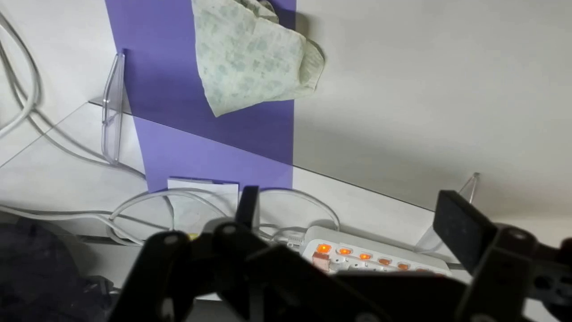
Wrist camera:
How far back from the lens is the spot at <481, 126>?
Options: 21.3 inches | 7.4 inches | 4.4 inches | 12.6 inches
21.3 inches
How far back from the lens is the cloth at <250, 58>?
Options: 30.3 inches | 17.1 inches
17.1 inches
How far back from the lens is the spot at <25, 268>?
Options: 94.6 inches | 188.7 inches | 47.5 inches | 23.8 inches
23.8 inches
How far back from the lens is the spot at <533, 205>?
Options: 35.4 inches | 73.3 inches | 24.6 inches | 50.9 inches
24.6 inches
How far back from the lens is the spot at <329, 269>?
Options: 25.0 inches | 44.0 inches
25.0 inches
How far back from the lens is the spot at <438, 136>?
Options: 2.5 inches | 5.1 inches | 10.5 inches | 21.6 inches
21.6 inches
